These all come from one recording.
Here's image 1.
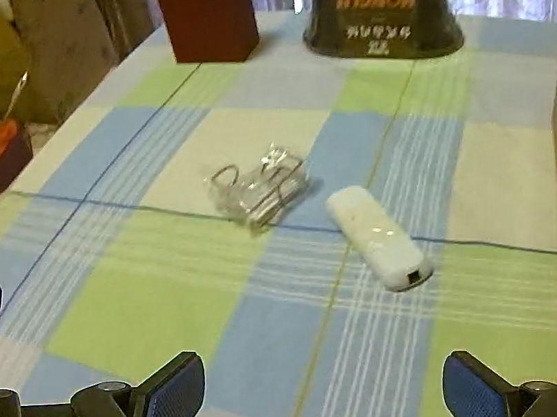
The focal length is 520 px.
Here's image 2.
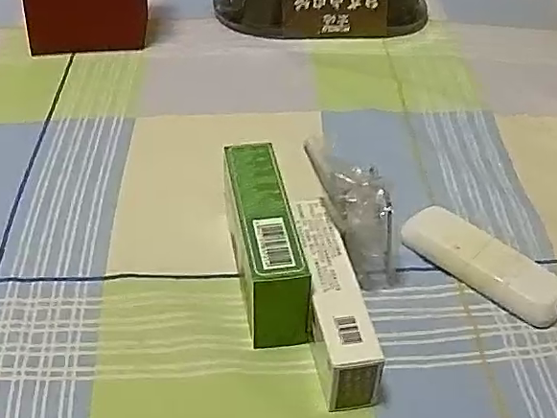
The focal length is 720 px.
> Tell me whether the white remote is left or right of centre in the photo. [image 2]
Right.
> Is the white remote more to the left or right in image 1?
Right.
